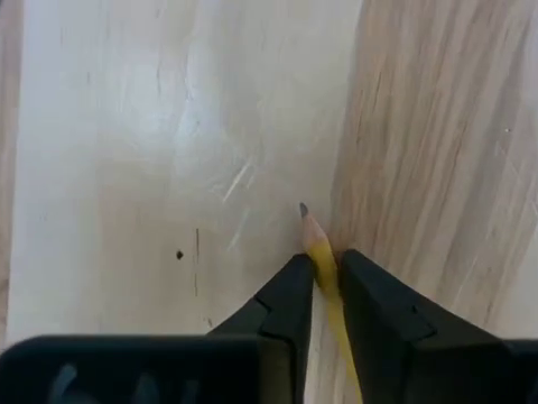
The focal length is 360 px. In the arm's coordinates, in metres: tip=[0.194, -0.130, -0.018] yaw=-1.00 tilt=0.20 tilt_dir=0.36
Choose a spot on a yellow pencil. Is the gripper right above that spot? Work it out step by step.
Yellow pencil: at (315, 242)
Going straight down, the gripper lands at: (328, 269)
Error right in the picture ≈ -0.004 m
Error up in the picture ≈ 0.010 m
Picture right, in the arm's axes = (cos(yaw), sin(yaw)) = (cos(-1.00), sin(-1.00)) = (0.540, -0.841)
Picture up, in the arm's axes = (-sin(yaw), cos(yaw)) = (0.841, 0.540)
Move = error right × picture right + error up × picture up = -0.004 × (0.540, -0.841) + 0.010 × (0.841, 0.540) = (0.006, 0.009) m
Goal = tip + move = (0.194, -0.130) + (0.006, 0.009) = (0.200, -0.121) m
Distance to move = √(0.006² + 0.009²) = 0.011 m
Lined up (within 0.02 m)? 0.011 < 0.02, so yes
